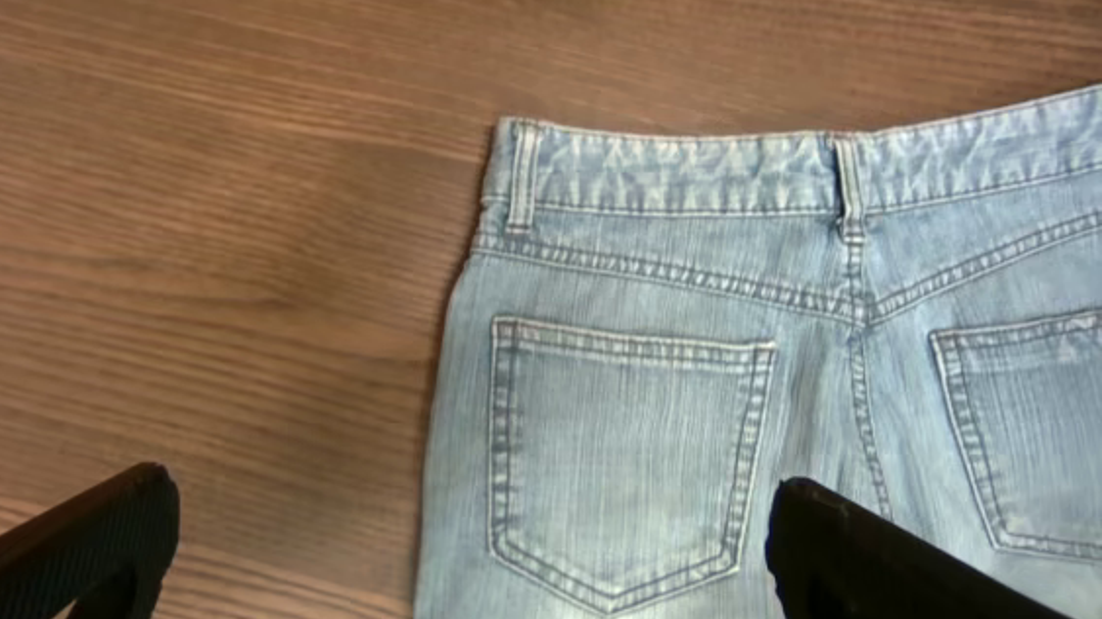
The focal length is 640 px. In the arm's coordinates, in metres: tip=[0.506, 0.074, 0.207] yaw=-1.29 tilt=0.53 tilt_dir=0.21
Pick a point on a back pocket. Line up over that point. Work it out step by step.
Back pocket: pixel (625, 424)
Going straight down, the gripper lands at: (457, 379)
Gap right in the image ≈ 0.081 m
Gap up in the image ≈ -0.021 m
Image right, in the arm's axes = (cos(yaw), sin(yaw)) = (cos(-1.29), sin(-1.29)) = (0.277, -0.961)
Image up, in the arm's axes = (-sin(yaw), cos(yaw)) = (0.961, 0.277)
Move = gap right · image right + gap up · image up = 0.081 · (0.277, -0.961) + (-0.021) · (0.961, 0.277) = (0.002, -0.084) m
Goal = tip + move = (0.506, 0.074) + (0.002, -0.084) = (0.508, -0.010) m
Distance to move = √(0.002² + (-0.084)²) = 0.084 m
Lined up before moving (within 0.02 m)? 0.084 ≥ 0.02, so no
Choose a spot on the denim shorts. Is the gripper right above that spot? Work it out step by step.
Denim shorts: pixel (760, 310)
Going straight down, the gripper lands at: (457, 379)
Gap right in the image ≈ 0.148 m
Gap up in the image ≈ 0.033 m
Image right, in the arm's axes = (cos(yaw), sin(yaw)) = (cos(-1.29), sin(-1.29)) = (0.277, -0.961)
Image up, in the arm's axes = (-sin(yaw), cos(yaw)) = (0.961, 0.277)
Move = gap right · image right + gap up · image up = 0.148 · (0.277, -0.961) + 0.033 · (0.961, 0.277) = (0.073, -0.133) m
Goal = tip + move = (0.506, 0.074) + (0.073, -0.133) = (0.579, -0.059) m
Distance to move = √(0.073² + (-0.133)²) = 0.152 m
Lined up (within 0.02 m)? 0.152 ≥ 0.02, so no
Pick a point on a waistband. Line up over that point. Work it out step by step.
Waistband: pixel (1030, 143)
Going straight down, the gripper lands at: (457, 379)
Gap right in the image ≈ 0.289 m
Gap up in the image ≈ 0.119 m
Image right, in the arm's axes = (cos(yaw), sin(yaw)) = (cos(-1.29), sin(-1.29)) = (0.277, -0.961)
Image up, in the arm's axes = (-sin(yaw), cos(yaw)) = (0.961, 0.277)
Move = gap right · image right + gap up · image up = 0.289 · (0.277, -0.961) + 0.119 · (0.961, 0.277) = (0.194, -0.245) m
Goal = tip + move = (0.506, 0.074) + (0.194, -0.245) = (0.700, -0.171) m
Distance to move = √(0.194² + (-0.245)²) = 0.313 m
Lined up before moving (within 0.02 m)? 0.313 ≥ 0.02, so no
